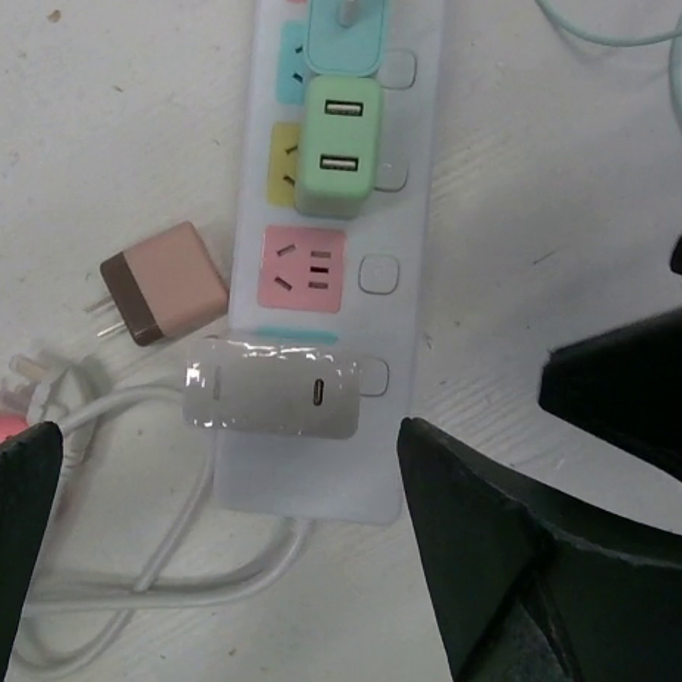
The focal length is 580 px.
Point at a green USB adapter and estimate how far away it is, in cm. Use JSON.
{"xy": [339, 145], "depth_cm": 18.8}
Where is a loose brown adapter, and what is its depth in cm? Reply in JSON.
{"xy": [161, 282], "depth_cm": 24.1}
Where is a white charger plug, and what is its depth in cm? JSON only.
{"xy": [271, 392], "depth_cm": 17.9}
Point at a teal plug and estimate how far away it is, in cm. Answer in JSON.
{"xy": [351, 11], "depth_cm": 18.5}
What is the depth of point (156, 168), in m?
0.27
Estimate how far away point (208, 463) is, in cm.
26.6
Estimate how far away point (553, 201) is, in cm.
25.7
